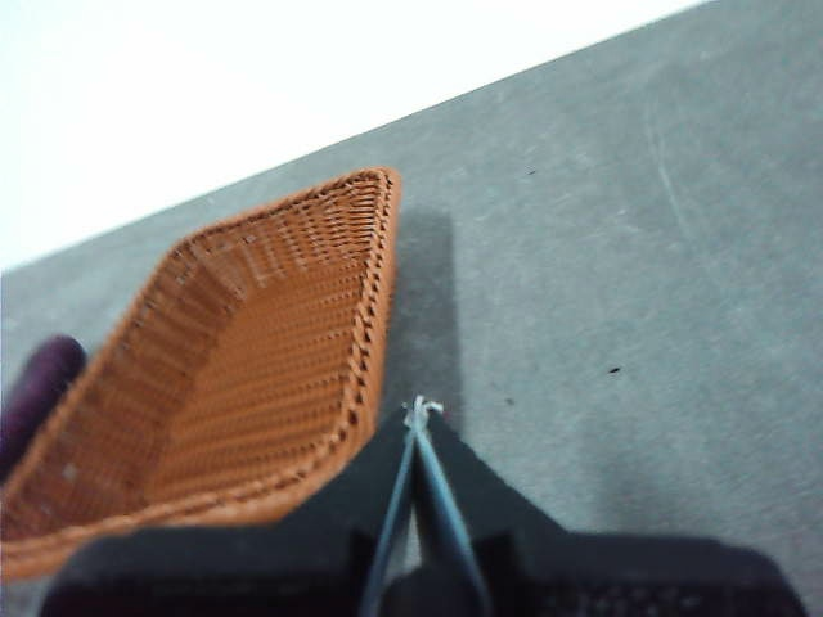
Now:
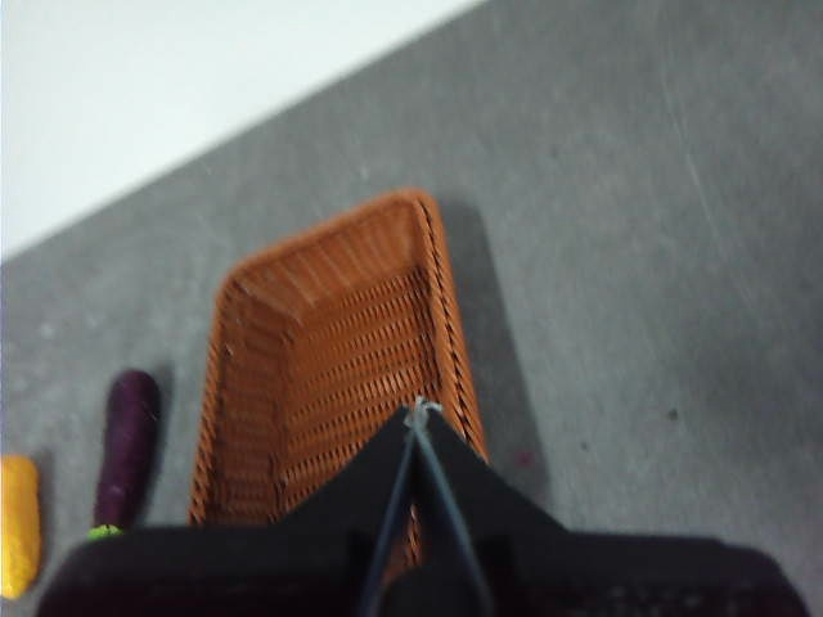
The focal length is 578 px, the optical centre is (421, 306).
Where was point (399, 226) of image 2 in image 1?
[362, 203]
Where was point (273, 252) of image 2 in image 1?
[232, 217]
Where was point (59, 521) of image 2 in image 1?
out of view
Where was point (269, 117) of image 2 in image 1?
[282, 167]
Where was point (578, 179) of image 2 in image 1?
[550, 189]
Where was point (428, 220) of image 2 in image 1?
[387, 188]
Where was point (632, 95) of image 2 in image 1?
[612, 131]
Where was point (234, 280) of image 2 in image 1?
[187, 242]
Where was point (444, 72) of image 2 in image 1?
[445, 129]
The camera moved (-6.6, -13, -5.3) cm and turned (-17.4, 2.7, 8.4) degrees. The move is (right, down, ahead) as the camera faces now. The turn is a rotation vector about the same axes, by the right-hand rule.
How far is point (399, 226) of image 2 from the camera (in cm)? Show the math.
Same point in image 1: (362, 203)
Lens distortion: small
Corrected for the turn = (362, 203) rotated by (17.4, -2.7, -8.4) degrees = (296, 18)
Parallax in y = 18 − 226 = -208 px
Pixels from centre = 18 − 306 = -288 px
Depth = (focal length × move down − pixels from centre × move ahead) / parallax = (578 × (-13) − (-288) × (-5.3)) / (-208) = (-7514 − 1526.4) / (-208) = -9040.4 / (-208) = 43.5 cm
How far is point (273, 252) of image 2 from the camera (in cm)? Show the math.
Same point in image 1: (232, 217)
Lens distortion: small
Corrected for the turn = (232, 217) rotated by (17.4, -2.7, -8.4) degrees = (156, 55)
Parallax in y = 55 − 252 = -197 px
Pixels from centre = 55 − 306 = -251 px
Depth = (focal length × move down − pixels from centre × move ahead) / parallax = (578 × (-13) − (-251) × (-5.3)) / (-197) = (-7514 − 1330.3) / (-197) = -8844.3 / (-197) = 44.9 cm
